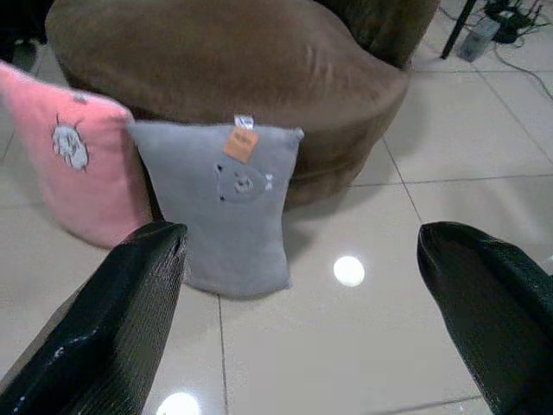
Q: is point <311, 395> further away than 37 centimetres from cam
Return a boolean.
A: true
Q: Estimate the distance between the camera and point <244, 86>. I need it in centimeters. A rough figure will do. Number only.
A: 63
Q: Given point <246, 187> and point <386, 86>, return the one closer to the camera.
A: point <246, 187>
Q: Estimate the real-world distance between point <384, 393> and point <283, 41>. I need it in centimeters. A rough figure will do. Number only.
A: 75
